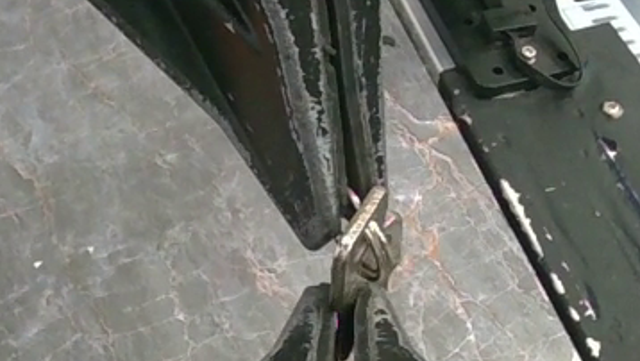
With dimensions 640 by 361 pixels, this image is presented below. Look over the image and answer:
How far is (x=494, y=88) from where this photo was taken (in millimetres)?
414

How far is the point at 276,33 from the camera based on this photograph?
11.2 centimetres

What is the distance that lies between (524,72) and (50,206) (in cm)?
25.4

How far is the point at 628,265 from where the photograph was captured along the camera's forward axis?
0.36 meters

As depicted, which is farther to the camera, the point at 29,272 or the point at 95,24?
the point at 95,24

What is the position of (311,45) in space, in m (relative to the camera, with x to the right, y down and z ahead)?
(-0.001, -0.020, 0.114)

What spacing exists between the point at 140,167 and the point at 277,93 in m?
0.28

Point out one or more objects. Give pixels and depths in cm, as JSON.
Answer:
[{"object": "key", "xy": [367, 251], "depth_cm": 12.9}]

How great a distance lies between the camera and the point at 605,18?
1.497ft

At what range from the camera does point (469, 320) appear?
1.123 ft

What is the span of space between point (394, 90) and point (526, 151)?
7.8cm

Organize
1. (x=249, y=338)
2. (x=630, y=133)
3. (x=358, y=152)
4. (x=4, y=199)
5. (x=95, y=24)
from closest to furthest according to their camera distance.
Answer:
(x=358, y=152) < (x=249, y=338) < (x=4, y=199) < (x=630, y=133) < (x=95, y=24)

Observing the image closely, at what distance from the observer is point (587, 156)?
396 mm

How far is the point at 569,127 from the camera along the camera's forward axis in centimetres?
40.6

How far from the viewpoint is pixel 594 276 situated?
357 millimetres

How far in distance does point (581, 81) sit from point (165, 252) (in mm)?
242

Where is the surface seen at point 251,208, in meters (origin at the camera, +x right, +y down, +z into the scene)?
(-0.033, 0.014, 0.375)

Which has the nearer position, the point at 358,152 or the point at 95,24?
the point at 358,152
